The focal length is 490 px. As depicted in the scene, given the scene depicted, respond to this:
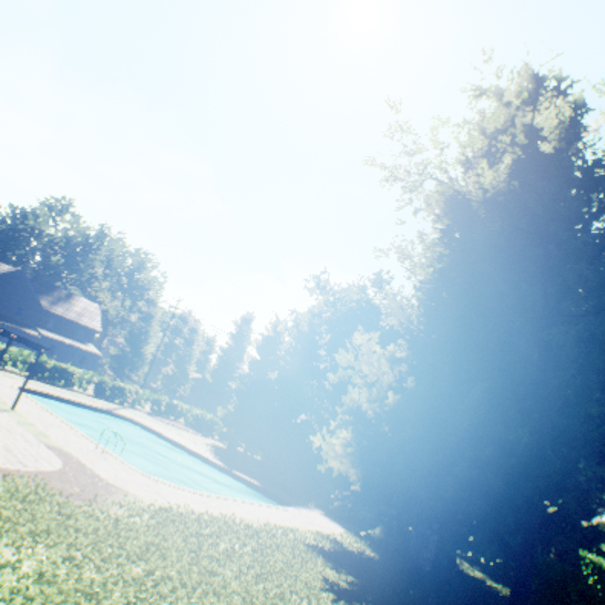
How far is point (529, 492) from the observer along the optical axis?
17.8 metres

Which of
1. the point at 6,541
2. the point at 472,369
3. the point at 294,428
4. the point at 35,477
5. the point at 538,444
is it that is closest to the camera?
the point at 6,541

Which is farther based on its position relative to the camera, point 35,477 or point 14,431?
point 14,431

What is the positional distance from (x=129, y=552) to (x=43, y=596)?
3353mm

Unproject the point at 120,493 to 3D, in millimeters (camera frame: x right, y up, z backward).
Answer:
(-5870, -6104, -16094)

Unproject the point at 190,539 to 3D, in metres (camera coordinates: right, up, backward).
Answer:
(-3.08, -6.47, -13.91)

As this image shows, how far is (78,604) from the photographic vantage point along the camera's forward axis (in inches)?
333

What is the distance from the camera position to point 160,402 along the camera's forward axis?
50237mm

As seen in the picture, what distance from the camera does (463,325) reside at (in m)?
21.6

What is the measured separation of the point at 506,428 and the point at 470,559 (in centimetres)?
1422

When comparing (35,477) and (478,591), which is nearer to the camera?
(35,477)

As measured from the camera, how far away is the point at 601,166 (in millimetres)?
15630

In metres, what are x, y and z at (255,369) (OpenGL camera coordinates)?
(-4.24, -5.86, -43.95)

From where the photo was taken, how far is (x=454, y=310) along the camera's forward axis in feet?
71.4

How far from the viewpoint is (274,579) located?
13.4 meters

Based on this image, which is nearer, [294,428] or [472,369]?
[472,369]

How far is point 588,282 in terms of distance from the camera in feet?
54.3

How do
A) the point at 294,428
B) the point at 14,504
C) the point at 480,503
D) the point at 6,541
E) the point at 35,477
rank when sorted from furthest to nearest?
the point at 294,428
the point at 480,503
the point at 35,477
the point at 14,504
the point at 6,541

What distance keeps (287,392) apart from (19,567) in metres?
32.5

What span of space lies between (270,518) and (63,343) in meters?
62.6

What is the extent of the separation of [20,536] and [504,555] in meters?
17.1

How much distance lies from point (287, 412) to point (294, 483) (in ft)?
19.9

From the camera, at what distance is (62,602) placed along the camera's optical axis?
8.22 m
